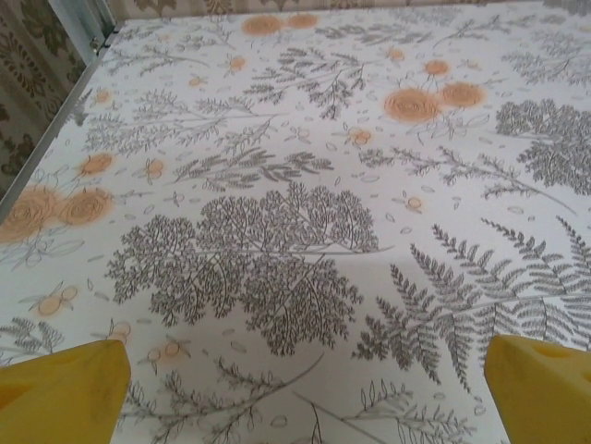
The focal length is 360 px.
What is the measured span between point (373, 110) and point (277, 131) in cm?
7.5

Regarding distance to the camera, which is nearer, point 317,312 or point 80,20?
point 317,312

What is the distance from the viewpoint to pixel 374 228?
0.210 metres

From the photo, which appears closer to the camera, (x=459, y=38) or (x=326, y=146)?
(x=326, y=146)

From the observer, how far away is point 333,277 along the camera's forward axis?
0.636 feet

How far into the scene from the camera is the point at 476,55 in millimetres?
303

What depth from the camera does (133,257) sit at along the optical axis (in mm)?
210

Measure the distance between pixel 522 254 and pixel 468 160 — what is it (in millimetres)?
72

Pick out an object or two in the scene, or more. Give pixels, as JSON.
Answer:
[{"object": "metal edge strip", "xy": [44, 141]}]

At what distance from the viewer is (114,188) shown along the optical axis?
0.243 meters

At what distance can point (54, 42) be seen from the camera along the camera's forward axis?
1.234 feet

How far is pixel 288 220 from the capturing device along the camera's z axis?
0.217 meters

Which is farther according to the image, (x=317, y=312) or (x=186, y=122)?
(x=186, y=122)

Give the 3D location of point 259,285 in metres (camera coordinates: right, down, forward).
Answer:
(-0.021, 0.034, 0.194)

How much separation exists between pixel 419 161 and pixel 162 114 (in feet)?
0.654

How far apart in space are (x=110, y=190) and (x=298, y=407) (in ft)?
0.604

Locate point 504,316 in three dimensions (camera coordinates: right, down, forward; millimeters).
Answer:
(102, 46, 176)

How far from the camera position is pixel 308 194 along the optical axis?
0.747 ft
